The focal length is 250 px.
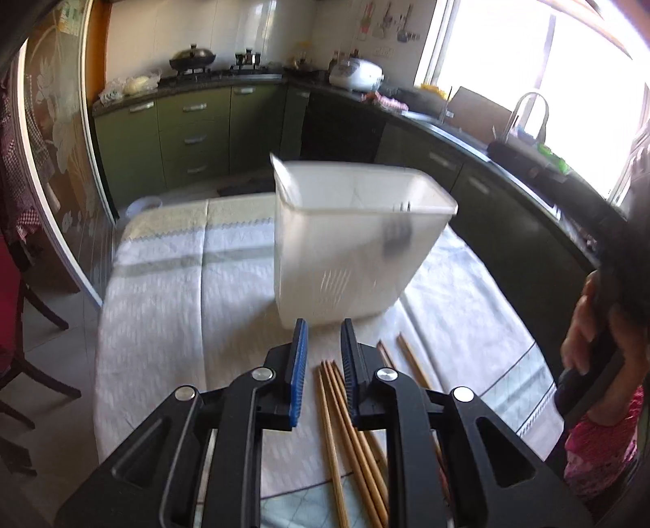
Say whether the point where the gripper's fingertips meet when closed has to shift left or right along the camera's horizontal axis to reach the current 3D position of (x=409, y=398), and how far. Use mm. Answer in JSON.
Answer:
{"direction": "right", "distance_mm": 26}

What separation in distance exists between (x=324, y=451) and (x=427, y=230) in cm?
21.2

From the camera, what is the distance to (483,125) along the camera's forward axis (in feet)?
3.129

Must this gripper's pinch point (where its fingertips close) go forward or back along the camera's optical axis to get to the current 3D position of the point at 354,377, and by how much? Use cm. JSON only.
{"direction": "back", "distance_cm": 5.1}

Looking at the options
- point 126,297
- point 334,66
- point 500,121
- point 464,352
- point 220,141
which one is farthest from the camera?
point 220,141

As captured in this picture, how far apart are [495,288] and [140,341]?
532 mm

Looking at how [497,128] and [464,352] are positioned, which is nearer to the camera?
[464,352]

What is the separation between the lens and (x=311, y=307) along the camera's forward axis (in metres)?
0.230

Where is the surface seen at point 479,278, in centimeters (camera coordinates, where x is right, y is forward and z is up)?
(27.2, 37.6, -2.1)

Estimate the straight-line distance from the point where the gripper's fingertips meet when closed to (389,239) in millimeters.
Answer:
89

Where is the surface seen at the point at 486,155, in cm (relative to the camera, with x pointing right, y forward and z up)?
(70.2, 83.3, 47.5)

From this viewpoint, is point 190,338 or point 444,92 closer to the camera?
point 190,338

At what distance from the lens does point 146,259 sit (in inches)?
11.17

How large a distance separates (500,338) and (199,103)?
167.6cm

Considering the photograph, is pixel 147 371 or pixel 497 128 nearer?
pixel 147 371

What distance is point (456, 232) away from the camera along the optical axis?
86.4 centimetres

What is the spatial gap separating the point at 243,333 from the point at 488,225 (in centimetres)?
85.5

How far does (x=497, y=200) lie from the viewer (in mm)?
676

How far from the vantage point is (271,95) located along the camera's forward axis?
52.76 inches

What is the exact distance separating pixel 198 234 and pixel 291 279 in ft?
0.722

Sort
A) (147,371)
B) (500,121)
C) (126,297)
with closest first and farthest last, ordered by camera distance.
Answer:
(147,371) → (126,297) → (500,121)

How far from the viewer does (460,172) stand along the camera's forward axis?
0.758 meters

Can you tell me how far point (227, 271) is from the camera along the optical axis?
29.9 centimetres

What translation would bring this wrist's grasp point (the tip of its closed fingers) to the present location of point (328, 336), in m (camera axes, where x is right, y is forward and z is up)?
(0.006, 0.133, -0.042)

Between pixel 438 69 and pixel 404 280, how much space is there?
66.04 inches

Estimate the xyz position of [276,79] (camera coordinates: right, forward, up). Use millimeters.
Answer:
(-299, 1269, 1207)

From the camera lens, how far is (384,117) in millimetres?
924
